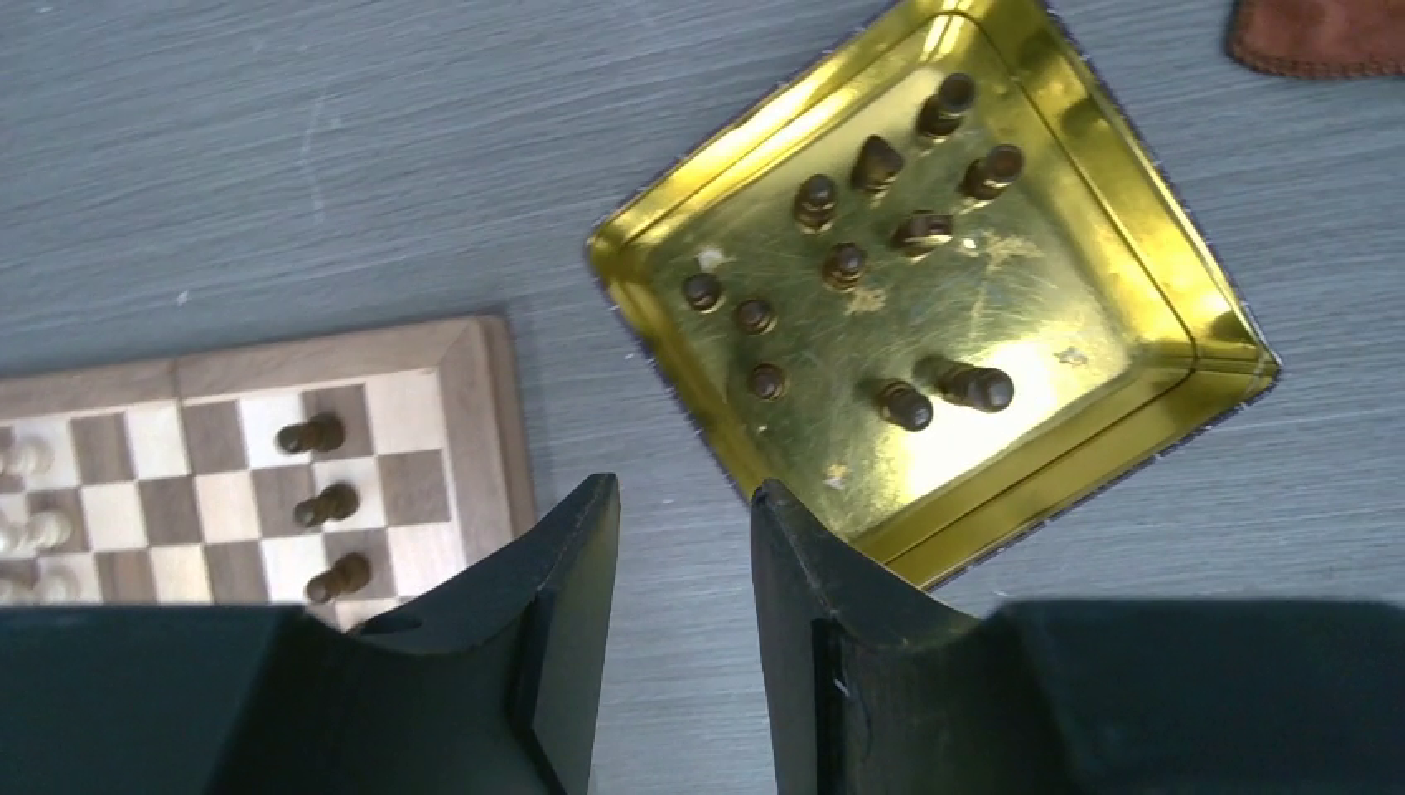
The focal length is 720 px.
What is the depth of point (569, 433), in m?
0.312
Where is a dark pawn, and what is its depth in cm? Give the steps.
Pixel: (333, 504)
Opposite edges: (293, 516), (357, 495)
Apparent size = sqrt((357 - 293)^2 + (516 - 495)^2) = 67 px
Real size: about 2.7 cm
Depth = focal length * real size / apparent size = 720 * 2.7 / 67 = 29.0 cm
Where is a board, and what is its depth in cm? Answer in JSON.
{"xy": [173, 484], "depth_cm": 31.3}
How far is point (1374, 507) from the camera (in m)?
0.270
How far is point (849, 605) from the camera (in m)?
0.080
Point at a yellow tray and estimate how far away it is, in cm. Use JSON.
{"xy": [1071, 293], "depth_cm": 27.4}
